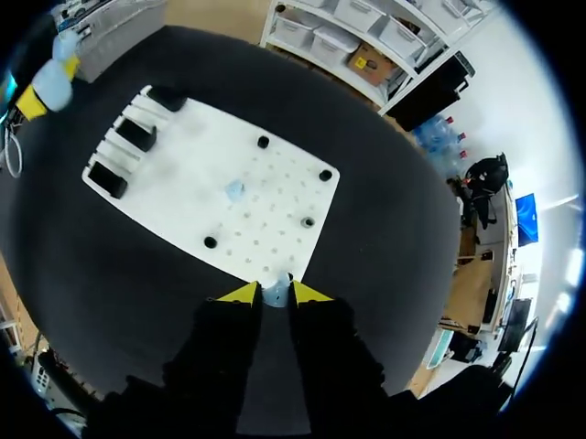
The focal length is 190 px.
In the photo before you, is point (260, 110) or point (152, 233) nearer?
point (152, 233)

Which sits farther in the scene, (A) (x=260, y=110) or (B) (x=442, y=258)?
(B) (x=442, y=258)

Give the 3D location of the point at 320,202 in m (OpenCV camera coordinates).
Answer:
(0.043, -0.012, 0.216)

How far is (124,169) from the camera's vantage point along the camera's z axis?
0.162 meters

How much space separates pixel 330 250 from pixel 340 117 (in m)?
0.193

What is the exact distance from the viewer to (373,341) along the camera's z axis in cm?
20.7

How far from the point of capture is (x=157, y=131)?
0.586 feet

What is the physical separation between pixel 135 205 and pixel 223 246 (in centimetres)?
10.7

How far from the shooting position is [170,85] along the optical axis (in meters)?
0.198

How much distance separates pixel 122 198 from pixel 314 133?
24.7 centimetres

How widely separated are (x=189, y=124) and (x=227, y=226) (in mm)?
128

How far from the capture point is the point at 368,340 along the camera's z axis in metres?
0.205

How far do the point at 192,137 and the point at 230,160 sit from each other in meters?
0.054

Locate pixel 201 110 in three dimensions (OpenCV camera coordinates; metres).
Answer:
(-0.097, -0.126, 0.197)

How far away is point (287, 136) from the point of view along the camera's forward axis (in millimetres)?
226

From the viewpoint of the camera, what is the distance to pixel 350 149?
24.8 centimetres

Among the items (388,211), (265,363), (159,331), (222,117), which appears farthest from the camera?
(388,211)

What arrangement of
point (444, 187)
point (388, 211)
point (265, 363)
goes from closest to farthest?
point (265, 363) → point (388, 211) → point (444, 187)

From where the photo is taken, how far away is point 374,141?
265 millimetres

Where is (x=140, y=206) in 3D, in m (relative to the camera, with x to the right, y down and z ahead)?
(-0.146, -0.007, 0.163)

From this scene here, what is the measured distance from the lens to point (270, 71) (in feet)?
0.797

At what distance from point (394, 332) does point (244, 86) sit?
42.5cm
